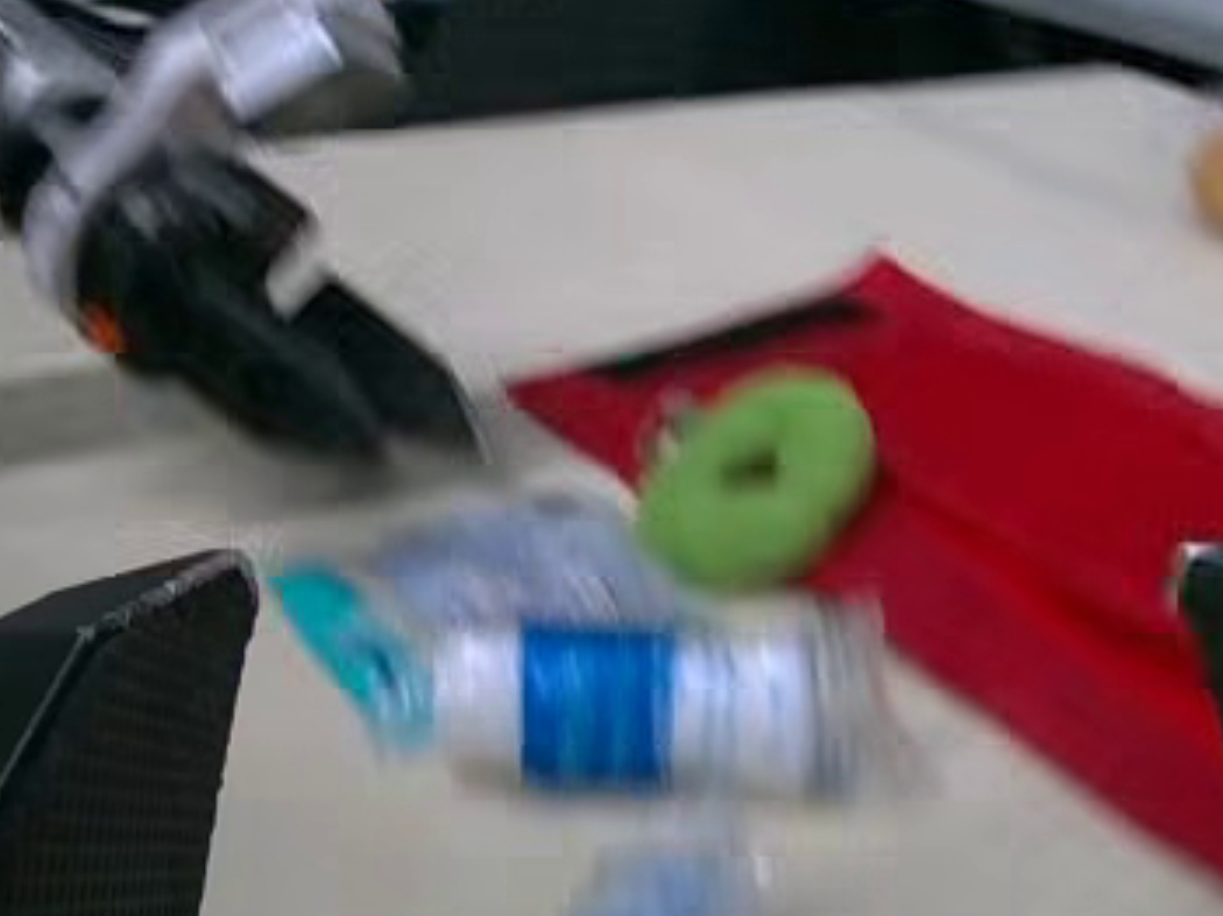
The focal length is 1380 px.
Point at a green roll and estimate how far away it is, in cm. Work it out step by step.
Location: (766, 470)
Edge pixels: (681, 574), (847, 381)
Apparent span = sqrt((847 - 681)^2 + (574 - 381)^2) = 255 px
True span ≈ 7.4 cm
Depth = focal length * true span / apparent span = 1380 * 7.4 / 255 = 40.0 cm
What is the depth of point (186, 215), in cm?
34.6
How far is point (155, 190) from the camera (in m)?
0.346
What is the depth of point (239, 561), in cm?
10.5
